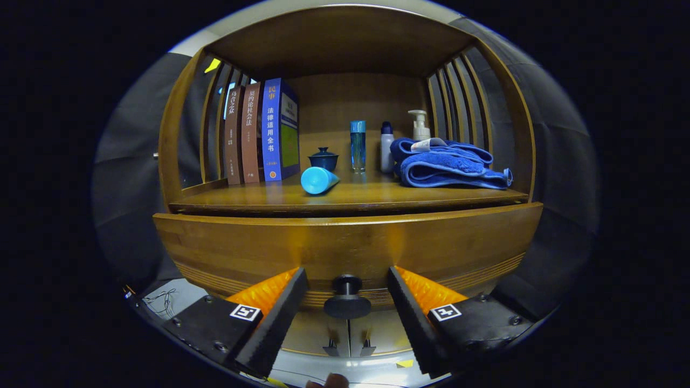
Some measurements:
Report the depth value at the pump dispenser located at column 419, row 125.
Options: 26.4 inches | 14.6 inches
14.6 inches
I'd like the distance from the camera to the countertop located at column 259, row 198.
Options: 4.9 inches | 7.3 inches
7.3 inches
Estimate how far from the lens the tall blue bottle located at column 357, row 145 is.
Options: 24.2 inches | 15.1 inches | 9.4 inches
15.1 inches
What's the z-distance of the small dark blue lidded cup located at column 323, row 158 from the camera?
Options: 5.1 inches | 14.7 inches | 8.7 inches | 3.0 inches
14.7 inches
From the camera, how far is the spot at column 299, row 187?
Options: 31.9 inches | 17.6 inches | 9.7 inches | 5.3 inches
9.7 inches
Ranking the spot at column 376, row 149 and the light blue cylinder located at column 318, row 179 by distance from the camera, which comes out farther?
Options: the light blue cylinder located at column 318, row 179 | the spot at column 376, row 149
the spot at column 376, row 149
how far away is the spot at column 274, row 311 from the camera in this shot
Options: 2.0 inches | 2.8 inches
2.8 inches
